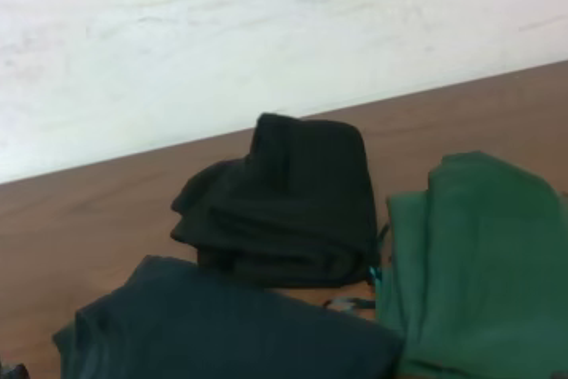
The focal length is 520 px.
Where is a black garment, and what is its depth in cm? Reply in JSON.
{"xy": [277, 223], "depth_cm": 34.3}
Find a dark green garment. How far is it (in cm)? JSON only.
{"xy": [509, 300], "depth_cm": 26.2}
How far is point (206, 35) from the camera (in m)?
0.567
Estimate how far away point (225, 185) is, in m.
0.386
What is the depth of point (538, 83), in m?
0.592
